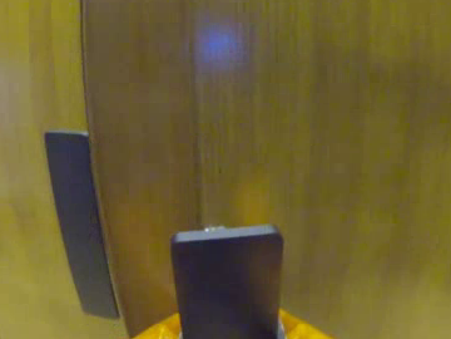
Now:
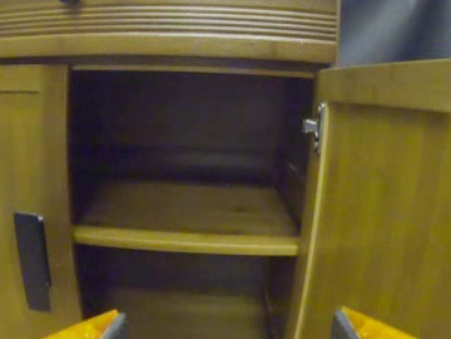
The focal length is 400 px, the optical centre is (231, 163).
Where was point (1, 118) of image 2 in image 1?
out of view
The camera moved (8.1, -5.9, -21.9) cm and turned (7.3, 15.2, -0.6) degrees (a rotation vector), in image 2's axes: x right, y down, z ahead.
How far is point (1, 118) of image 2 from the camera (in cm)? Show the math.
Match in image 1: out of view, so can't triangulate
Estimated depth ≈ 41.4 cm
